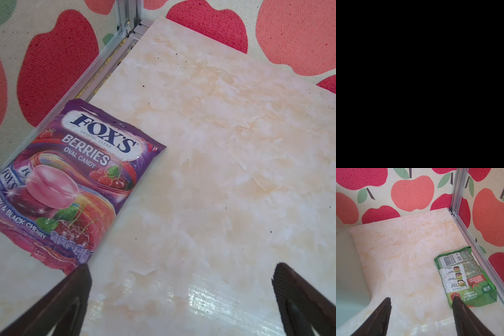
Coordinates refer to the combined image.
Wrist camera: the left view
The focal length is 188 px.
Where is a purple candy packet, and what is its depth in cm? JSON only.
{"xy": [70, 180], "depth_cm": 18.4}
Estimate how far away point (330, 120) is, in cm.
33.8
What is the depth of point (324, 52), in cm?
34.5
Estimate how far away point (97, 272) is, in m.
0.184
